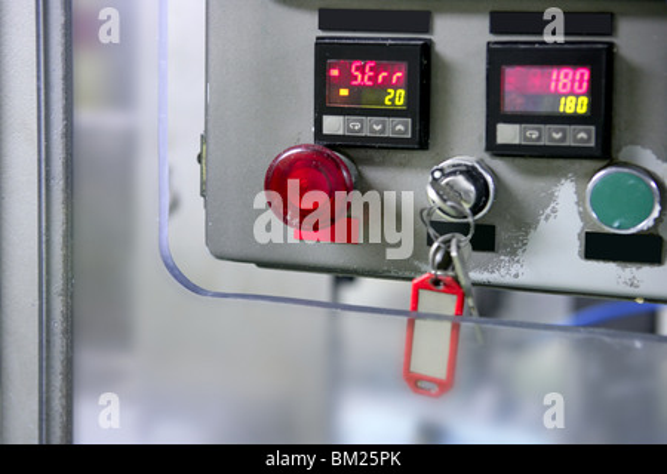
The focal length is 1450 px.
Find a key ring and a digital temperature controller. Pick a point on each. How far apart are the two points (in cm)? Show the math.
Key ring: at (454, 205), depth ≈ 57.5 cm
Digital temperature controller: at (549, 99), depth ≈ 56.8 cm
Difference in the image plane ≈ 5.5 cm
Depth difference = 57.5 - 56.8 = 0.7 cm
Distance = sqrt(difference in the image plane^2 + depth difference^2) = sqrt(5.5^2 + 0.7^2) = 5.5 cm
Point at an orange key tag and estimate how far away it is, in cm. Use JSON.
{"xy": [433, 335], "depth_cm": 55.8}
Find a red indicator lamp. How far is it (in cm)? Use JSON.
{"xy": [307, 179], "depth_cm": 58.8}
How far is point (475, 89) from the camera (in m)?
0.580
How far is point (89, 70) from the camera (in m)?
0.637
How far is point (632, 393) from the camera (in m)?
0.541
